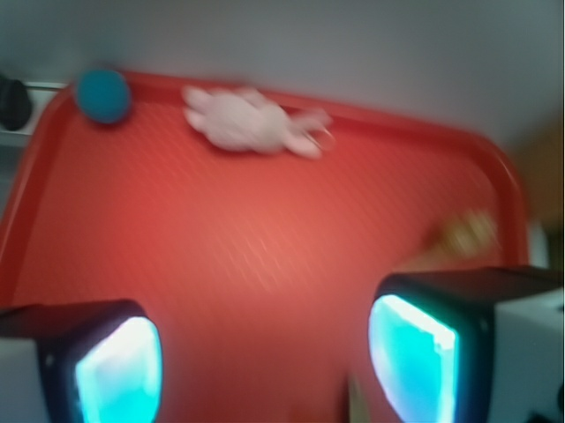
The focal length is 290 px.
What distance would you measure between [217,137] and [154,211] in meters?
0.075

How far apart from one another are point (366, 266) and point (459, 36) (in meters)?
0.169

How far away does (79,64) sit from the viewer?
0.753ft

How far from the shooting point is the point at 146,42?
207 mm

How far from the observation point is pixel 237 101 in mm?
206

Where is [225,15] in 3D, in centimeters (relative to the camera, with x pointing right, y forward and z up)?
(-2.8, 18.1, 12.9)

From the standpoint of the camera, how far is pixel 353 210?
235 millimetres

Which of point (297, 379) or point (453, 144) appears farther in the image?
point (453, 144)

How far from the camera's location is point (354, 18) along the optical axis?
6.87 inches

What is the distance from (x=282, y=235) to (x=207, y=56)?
0.147m

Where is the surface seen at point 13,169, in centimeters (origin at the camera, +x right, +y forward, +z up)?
(-21.5, 22.8, 3.9)

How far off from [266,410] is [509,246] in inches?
9.28

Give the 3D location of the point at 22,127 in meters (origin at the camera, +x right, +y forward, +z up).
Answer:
(-0.214, 0.235, 0.077)

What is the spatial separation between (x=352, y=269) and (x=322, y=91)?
0.474 feet

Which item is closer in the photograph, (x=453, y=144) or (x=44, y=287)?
(x=44, y=287)

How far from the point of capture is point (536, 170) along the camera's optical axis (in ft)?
0.749

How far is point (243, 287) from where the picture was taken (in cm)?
21.4

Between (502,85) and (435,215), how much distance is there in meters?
0.111

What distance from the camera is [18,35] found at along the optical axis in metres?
0.200

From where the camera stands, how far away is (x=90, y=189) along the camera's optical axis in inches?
8.78
